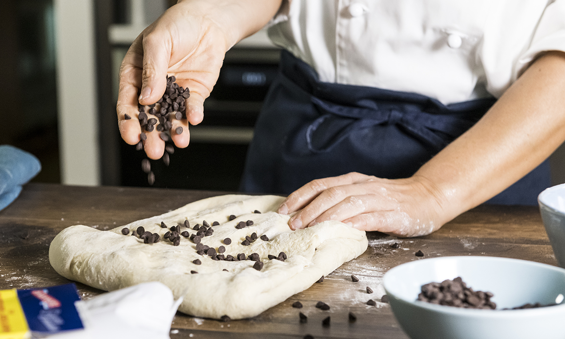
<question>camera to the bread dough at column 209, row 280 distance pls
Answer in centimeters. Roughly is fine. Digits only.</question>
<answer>77</answer>
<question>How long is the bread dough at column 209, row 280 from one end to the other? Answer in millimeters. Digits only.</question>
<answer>340</answer>
